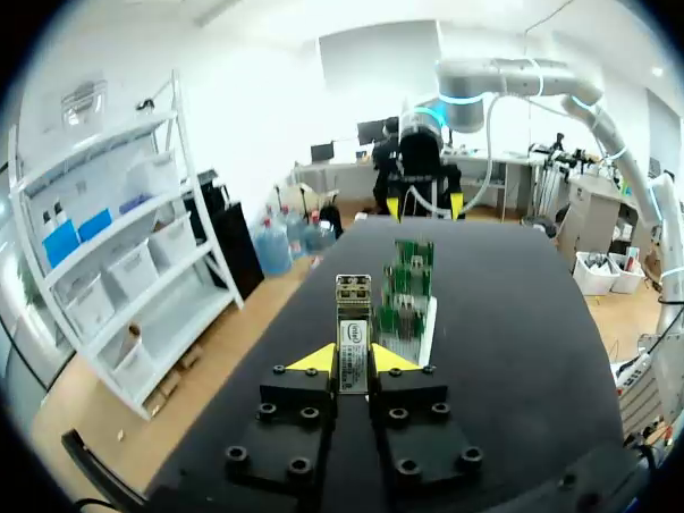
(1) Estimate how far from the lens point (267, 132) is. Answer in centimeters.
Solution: Approximately 239.0 centimeters
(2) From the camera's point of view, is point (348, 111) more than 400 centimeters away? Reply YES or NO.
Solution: NO
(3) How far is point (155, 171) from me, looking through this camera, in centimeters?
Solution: Approximately 103.1 centimeters
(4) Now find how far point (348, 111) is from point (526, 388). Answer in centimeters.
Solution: Approximately 342.8 centimeters
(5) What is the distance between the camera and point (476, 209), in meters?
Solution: Approximately 2.699 meters
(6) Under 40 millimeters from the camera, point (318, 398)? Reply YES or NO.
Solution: NO
